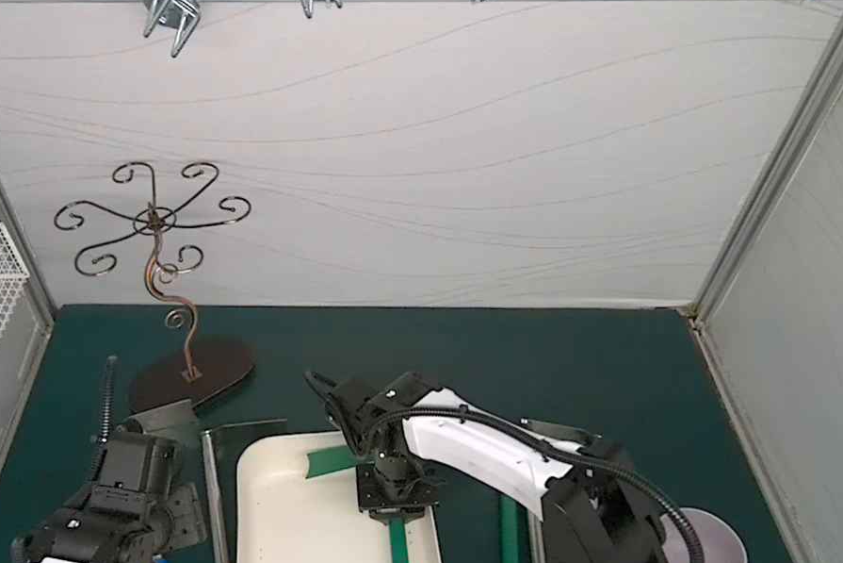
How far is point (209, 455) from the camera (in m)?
1.025
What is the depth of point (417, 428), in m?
0.686
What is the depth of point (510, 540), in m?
0.940
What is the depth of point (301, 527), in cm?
97.0
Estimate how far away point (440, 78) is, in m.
0.933
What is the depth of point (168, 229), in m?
0.895
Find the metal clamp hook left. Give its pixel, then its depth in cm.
(174, 3), 77.9 cm
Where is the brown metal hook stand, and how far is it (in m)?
(195, 373), 1.121 m
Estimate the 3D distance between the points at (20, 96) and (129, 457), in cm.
61.4
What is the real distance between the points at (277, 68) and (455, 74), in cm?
24.0
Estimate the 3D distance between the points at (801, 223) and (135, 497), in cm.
100.7
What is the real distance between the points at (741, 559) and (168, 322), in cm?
84.4
